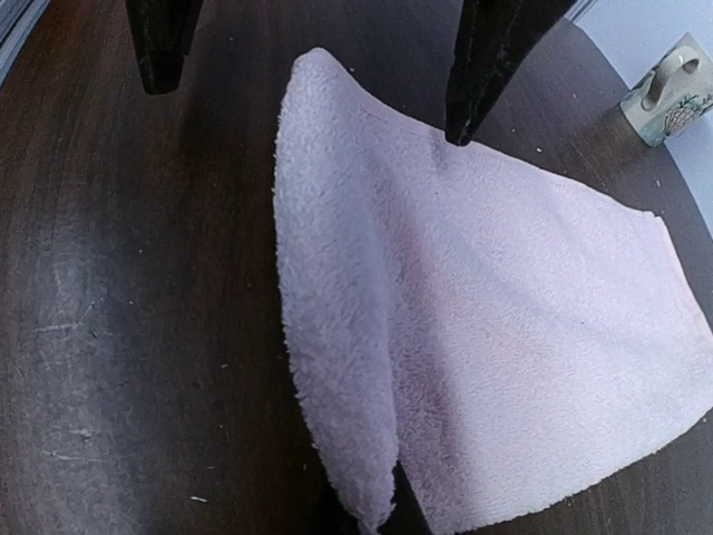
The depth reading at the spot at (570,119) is 26.1 cm.
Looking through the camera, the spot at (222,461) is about 8.6 cm away.
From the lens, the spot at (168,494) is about 7.6 cm away.
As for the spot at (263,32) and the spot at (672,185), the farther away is the spot at (672,185).
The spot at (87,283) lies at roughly 8.8 cm from the camera.
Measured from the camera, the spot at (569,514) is 11.7 cm away.
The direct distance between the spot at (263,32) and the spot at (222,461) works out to 18.3 cm.
